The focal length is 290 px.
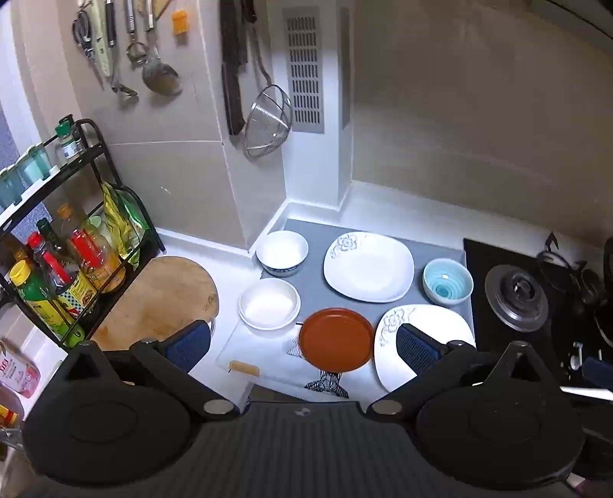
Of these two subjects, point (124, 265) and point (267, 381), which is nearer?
point (267, 381)

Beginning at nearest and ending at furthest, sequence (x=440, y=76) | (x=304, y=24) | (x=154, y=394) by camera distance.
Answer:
1. (x=154, y=394)
2. (x=304, y=24)
3. (x=440, y=76)

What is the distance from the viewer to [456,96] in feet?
1.802

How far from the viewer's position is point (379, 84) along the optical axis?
1.995 feet

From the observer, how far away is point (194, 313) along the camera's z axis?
0.572m

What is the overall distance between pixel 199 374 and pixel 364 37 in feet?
2.678

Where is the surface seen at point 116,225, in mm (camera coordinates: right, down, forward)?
(-440, -73, 571)

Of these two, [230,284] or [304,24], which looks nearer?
[304,24]

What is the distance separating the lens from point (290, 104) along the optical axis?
1.873 ft

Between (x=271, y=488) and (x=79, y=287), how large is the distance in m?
0.662

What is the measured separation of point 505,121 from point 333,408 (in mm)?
780

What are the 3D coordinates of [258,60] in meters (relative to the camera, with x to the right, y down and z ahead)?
(-0.082, -0.352, 0.426)

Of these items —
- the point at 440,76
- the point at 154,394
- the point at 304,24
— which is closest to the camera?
the point at 154,394

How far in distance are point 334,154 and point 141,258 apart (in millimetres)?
557

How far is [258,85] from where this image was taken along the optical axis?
464 mm

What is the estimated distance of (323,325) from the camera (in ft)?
1.794

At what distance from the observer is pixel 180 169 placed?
1.719ft

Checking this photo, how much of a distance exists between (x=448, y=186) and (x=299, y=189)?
0.431 m

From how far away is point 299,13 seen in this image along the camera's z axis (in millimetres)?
411

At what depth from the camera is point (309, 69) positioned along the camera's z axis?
19.89 inches

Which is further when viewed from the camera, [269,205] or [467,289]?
[269,205]

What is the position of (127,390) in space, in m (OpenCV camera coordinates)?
(-0.047, 0.036, 0.060)

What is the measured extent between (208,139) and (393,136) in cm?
49.0
